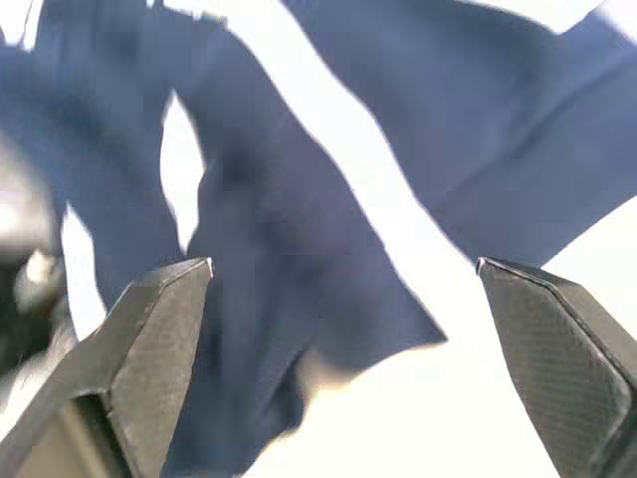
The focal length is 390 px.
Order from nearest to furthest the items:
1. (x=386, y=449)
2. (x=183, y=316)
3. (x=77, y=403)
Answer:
(x=77, y=403), (x=183, y=316), (x=386, y=449)

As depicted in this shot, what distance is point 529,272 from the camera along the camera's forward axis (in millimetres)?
84

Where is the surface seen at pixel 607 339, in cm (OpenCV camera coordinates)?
(4.8, 1.6, 6.3)

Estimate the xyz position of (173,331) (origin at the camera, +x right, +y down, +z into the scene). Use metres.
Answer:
(-0.028, 0.019, 0.078)

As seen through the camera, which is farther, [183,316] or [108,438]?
[183,316]

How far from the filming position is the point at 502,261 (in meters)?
0.096

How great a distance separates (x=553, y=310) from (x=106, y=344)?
7.9 cm

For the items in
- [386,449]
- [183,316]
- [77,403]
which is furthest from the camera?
[386,449]

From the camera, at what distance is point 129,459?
62 mm

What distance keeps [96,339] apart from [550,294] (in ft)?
0.270

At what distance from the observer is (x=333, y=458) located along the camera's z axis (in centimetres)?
15.4

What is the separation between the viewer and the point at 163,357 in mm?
73

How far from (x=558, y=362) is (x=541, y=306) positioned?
0.011 meters

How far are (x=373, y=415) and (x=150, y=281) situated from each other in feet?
0.372

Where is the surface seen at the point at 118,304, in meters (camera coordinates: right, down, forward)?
(-0.036, 0.012, 0.072)

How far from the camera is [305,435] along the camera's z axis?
15.8cm

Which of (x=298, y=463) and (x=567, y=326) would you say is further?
(x=298, y=463)

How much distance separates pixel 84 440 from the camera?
56 mm

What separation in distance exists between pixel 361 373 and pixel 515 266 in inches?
3.44

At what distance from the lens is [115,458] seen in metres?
0.060

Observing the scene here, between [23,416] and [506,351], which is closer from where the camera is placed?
[23,416]

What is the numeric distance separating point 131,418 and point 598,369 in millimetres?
74

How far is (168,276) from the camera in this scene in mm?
81
